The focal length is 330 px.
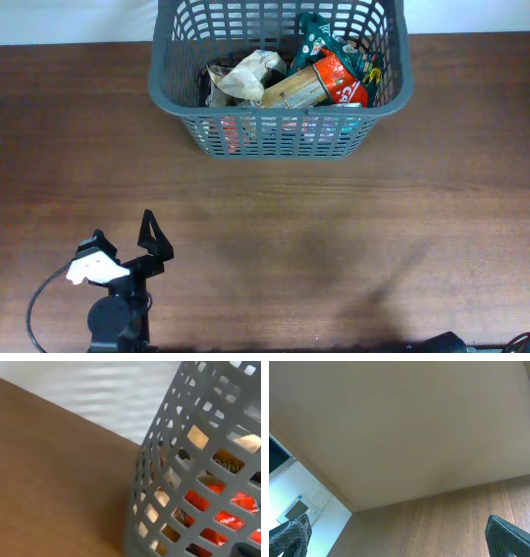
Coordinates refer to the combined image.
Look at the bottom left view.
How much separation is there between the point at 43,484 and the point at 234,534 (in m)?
0.222

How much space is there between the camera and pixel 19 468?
0.411 metres

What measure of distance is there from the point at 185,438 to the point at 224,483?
0.051 m

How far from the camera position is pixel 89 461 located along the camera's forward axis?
1.683ft

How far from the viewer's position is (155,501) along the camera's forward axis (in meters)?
0.336

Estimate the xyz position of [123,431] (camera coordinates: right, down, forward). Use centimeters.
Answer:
(-1.6, -5.3, 64.7)

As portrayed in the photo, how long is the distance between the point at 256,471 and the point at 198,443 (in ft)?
0.169

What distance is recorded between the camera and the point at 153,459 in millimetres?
385

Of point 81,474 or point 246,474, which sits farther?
point 81,474

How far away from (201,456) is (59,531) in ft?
0.563

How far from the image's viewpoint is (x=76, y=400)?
61.8 cm

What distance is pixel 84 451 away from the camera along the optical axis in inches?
20.76

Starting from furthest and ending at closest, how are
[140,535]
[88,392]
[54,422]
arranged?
1. [88,392]
2. [54,422]
3. [140,535]

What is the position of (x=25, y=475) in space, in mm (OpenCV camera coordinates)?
(-132, 21, 406)

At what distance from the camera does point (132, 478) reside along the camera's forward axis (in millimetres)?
539

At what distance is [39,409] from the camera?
57.0cm

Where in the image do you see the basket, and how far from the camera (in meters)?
(217, 394), 0.286 meters

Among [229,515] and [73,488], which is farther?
[73,488]
